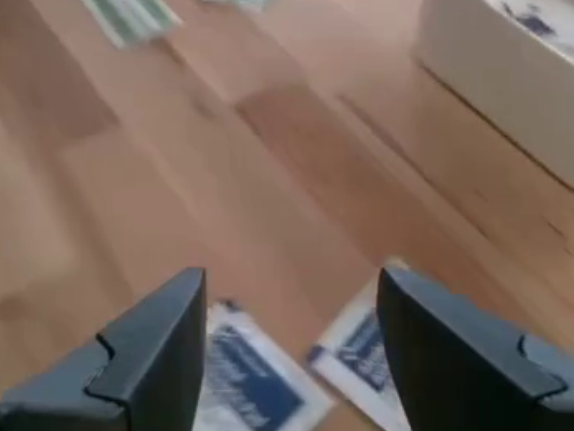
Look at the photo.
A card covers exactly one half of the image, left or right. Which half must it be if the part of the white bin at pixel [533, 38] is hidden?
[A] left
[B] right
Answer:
B
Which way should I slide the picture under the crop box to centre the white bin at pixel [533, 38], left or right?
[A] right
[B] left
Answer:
B
